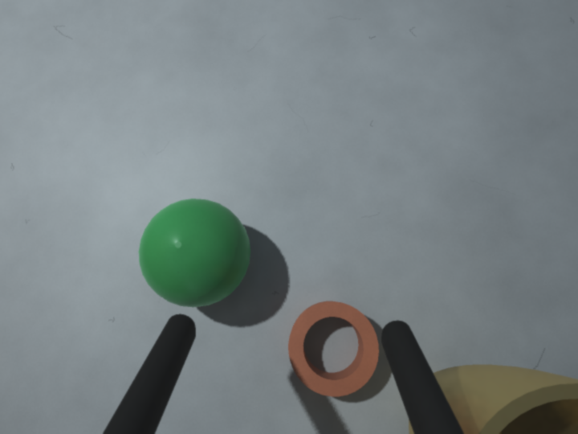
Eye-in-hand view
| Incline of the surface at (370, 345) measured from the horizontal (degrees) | 0 deg |
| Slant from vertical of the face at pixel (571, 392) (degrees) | 90 deg |
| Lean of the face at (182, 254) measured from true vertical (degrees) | 81 deg |
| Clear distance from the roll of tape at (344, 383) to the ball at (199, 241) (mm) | 37 millimeters |
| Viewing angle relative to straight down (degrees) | 12 deg |
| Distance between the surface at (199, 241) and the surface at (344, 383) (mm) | 105 millimeters |
